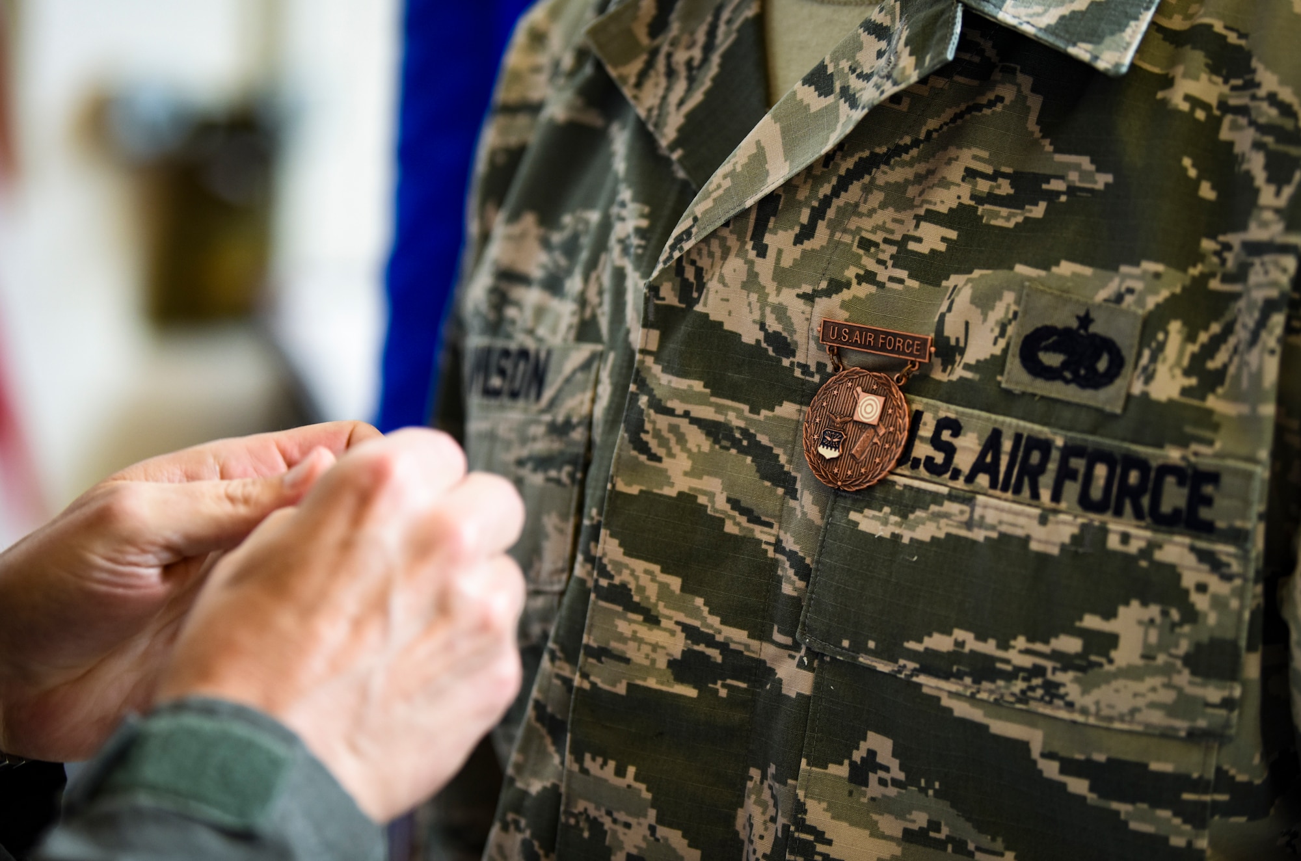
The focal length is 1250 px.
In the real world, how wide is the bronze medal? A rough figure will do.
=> Somewhere near 3 centimeters.
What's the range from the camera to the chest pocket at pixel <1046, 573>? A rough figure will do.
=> Close to 39 centimeters.
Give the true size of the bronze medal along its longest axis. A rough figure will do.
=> My estimate is 5 centimeters.
